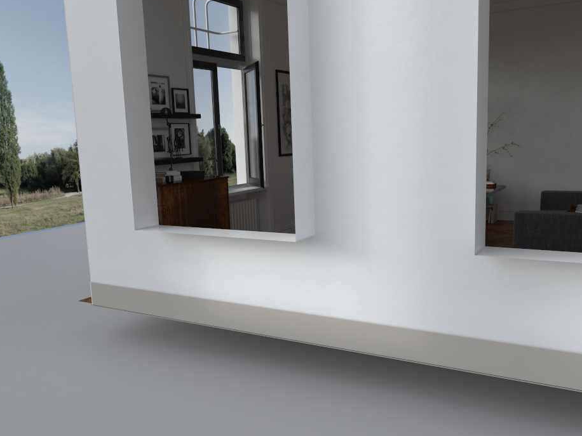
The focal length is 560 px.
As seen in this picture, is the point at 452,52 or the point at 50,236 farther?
the point at 50,236

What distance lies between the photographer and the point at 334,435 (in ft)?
12.7

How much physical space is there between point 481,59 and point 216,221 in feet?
12.4

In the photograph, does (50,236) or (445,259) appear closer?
(445,259)

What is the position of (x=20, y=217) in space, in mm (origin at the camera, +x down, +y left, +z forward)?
(-9, 4186, 8737)

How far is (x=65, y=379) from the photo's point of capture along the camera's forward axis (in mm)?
4949

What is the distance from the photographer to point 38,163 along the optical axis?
353 inches

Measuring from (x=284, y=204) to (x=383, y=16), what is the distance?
5379mm

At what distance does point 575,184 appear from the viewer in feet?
31.4

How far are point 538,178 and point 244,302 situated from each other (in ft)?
23.1

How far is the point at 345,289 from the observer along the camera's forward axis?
4297 mm

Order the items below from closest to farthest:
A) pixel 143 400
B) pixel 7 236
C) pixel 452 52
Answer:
pixel 452 52 → pixel 143 400 → pixel 7 236

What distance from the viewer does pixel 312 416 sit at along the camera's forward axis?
413 centimetres

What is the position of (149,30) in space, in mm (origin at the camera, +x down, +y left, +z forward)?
(-2108, 1590, 6381)

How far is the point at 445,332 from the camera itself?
394 cm

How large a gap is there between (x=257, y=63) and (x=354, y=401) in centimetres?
498

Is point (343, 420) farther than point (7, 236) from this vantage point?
No

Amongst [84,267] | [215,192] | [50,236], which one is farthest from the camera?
[50,236]

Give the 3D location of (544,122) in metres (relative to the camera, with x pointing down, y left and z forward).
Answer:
(-1.65, -4.36, 9.67)

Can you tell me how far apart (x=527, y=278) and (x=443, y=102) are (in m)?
1.27

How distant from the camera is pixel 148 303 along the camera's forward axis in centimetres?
542

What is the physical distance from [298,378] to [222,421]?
0.90m

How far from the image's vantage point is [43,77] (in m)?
9.00
